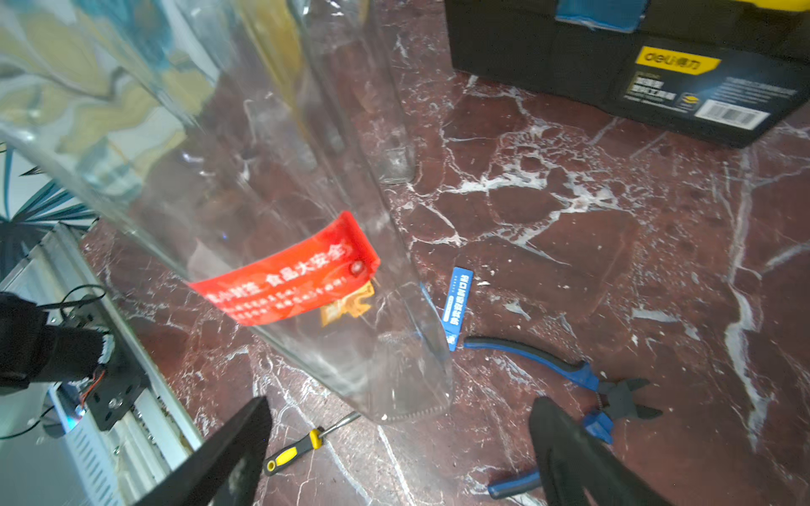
Input: Distance the end effector must still advance to draw even with the blue label at (x=462, y=276)?
Output: 200mm.
Input: Figure out whether the blue label at (x=462, y=276) lies left or right of the hand.
Output: Right.
